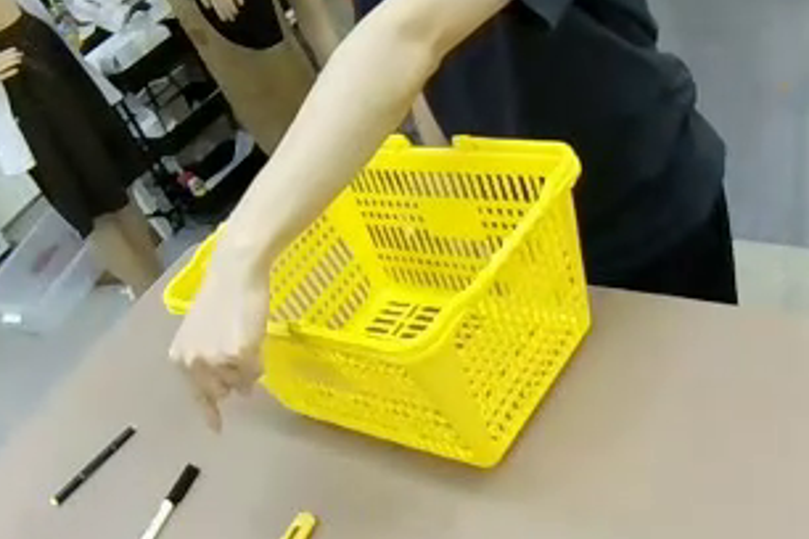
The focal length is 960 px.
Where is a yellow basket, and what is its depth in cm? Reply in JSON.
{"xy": [389, 368], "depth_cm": 73.9}
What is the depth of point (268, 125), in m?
2.422
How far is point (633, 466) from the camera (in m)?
0.772
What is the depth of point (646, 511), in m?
0.735
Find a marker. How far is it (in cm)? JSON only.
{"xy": [189, 474], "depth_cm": 98.5}
